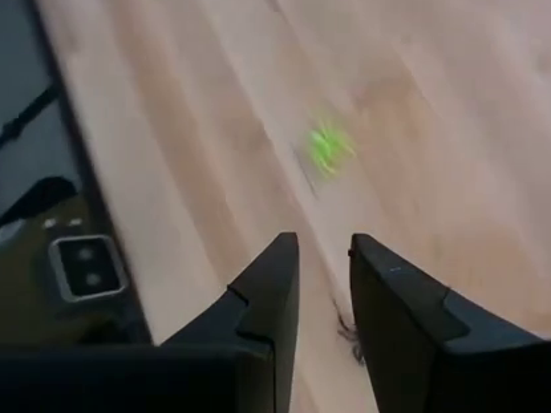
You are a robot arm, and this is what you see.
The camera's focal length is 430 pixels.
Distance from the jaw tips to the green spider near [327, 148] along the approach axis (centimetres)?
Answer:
14.3
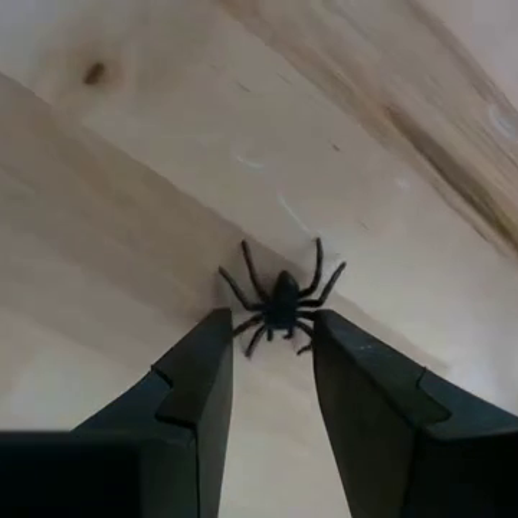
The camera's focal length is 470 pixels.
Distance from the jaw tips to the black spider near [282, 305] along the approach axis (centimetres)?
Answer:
0.6
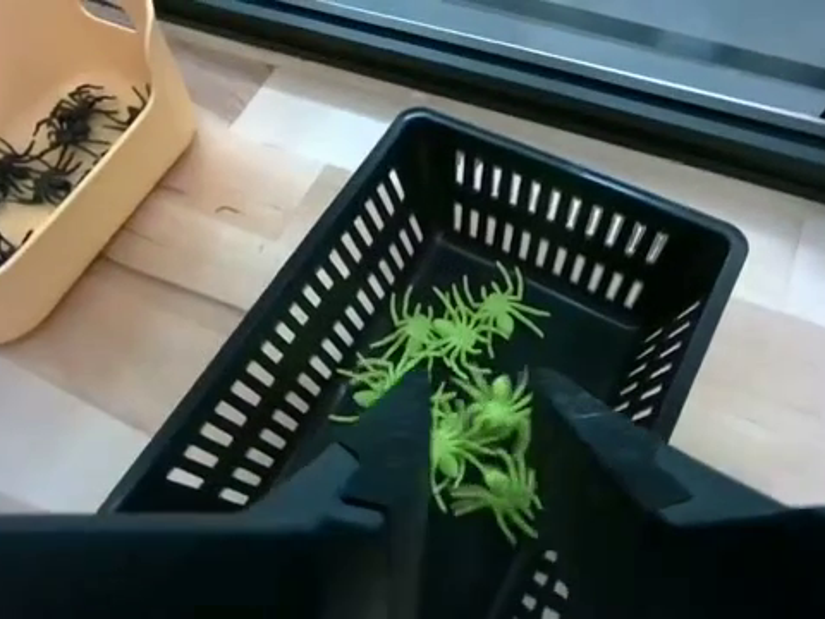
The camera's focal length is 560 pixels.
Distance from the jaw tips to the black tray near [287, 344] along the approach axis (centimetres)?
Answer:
5.8
